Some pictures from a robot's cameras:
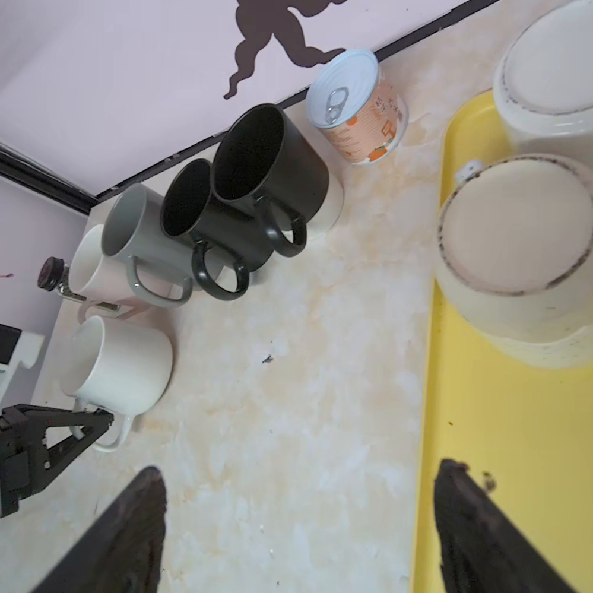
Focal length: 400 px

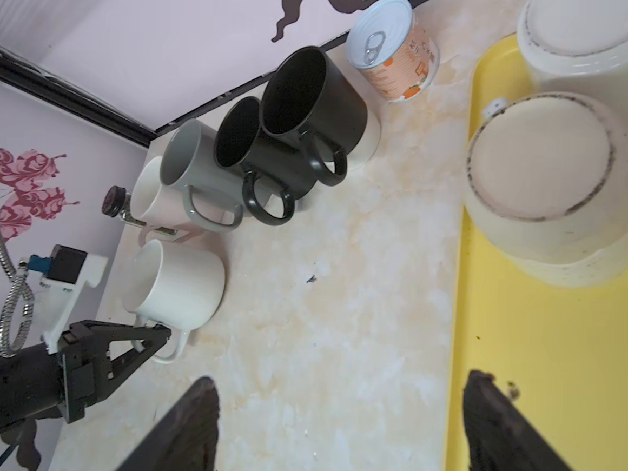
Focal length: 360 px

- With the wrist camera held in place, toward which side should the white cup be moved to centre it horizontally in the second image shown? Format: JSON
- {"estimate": "right"}
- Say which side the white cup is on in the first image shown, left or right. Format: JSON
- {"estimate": "left"}
